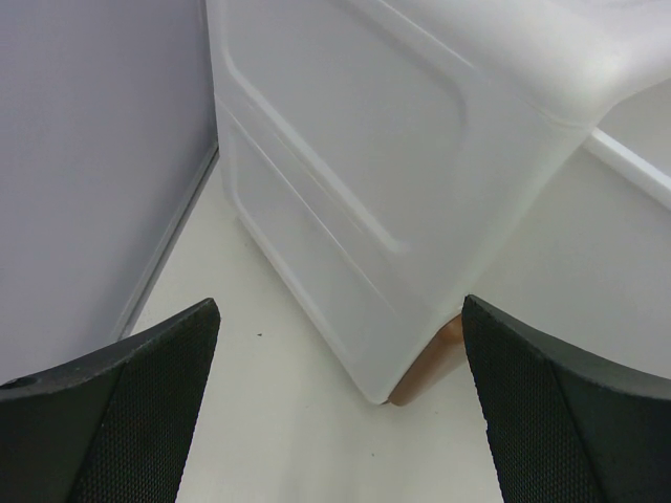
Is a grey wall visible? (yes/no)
yes
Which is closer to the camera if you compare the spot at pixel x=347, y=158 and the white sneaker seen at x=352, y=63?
no white sneaker in this image
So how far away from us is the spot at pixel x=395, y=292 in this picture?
334 millimetres
